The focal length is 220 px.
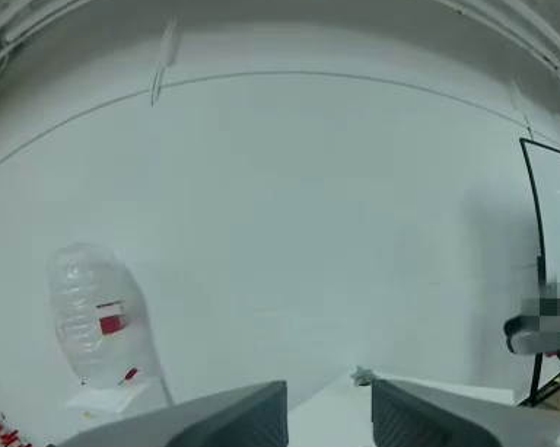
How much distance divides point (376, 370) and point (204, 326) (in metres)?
0.733

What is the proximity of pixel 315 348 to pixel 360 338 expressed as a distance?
19.2 cm

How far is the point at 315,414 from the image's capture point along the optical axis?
1.564 feet

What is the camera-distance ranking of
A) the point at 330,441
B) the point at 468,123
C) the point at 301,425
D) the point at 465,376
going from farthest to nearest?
1. the point at 468,123
2. the point at 465,376
3. the point at 301,425
4. the point at 330,441

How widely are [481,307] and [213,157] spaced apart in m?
1.458

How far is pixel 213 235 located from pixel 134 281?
37.7 cm

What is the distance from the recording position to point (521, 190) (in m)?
0.919

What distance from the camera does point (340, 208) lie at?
0.874 metres

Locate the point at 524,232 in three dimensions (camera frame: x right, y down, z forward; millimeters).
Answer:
(1462, -37, 857)

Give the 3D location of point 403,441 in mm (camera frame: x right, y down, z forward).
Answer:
(49, 92, 54)

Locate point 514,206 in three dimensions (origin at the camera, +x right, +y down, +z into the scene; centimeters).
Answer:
(137.0, -19.2, 89.2)

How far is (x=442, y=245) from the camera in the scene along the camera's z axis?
2.755ft

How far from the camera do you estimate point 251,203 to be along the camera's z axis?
881mm

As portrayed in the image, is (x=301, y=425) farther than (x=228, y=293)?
No

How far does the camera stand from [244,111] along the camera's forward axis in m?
0.973

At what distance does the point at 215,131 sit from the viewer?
952 mm

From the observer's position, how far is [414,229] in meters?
0.855

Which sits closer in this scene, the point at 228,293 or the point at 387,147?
the point at 228,293

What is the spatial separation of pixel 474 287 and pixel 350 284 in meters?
0.681

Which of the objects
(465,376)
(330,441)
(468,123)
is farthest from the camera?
(468,123)

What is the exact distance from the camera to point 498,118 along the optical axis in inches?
40.67

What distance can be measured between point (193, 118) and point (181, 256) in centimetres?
60.3

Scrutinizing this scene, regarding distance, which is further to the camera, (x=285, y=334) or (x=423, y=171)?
(x=423, y=171)
